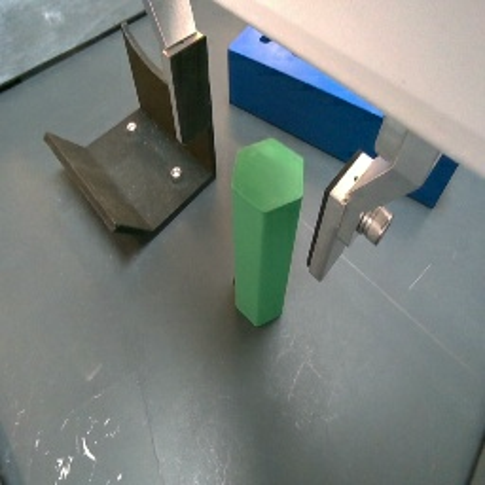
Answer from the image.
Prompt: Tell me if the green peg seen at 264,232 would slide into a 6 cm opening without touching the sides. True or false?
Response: True.

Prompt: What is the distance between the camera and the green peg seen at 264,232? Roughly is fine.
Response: That's 15 cm.

